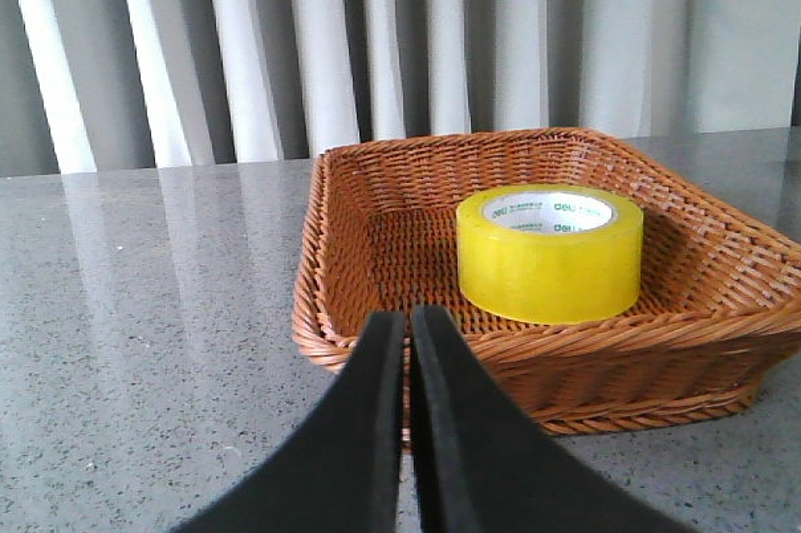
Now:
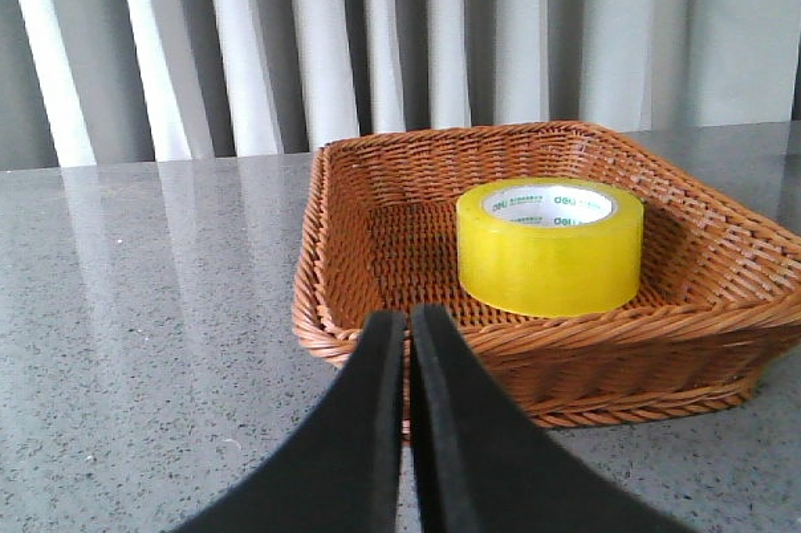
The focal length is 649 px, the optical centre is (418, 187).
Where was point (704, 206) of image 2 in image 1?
[704, 212]
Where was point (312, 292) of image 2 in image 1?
[312, 299]
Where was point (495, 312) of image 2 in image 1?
[495, 319]
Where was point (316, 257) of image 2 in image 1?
[316, 265]
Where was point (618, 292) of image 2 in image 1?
[618, 299]
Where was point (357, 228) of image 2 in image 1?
[357, 235]
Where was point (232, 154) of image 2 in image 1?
[232, 160]
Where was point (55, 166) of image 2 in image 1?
[55, 173]
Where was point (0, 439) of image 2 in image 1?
[0, 447]
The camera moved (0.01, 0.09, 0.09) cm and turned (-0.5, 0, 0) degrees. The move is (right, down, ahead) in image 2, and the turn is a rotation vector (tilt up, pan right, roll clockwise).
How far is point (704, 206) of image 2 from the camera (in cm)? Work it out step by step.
Match in image 1: (704, 212)
Lens distortion: small
Corrected for the turn = (704, 212) rotated by (0.5, 0, 0) degrees = (704, 206)
Parallax in x = 704 - 704 = 0 px, too small to triangulate
Depth by eye ≈ 37.7 cm
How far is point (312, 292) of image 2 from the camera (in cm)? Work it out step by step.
Match in image 1: (312, 299)
Lens distortion: small
Corrected for the turn = (312, 299) rotated by (0.5, 0, 0) degrees = (312, 293)
Parallax in y = 293 - 292 = 1 px, too small to triangulate
Depth by eye ≈ 28.6 cm
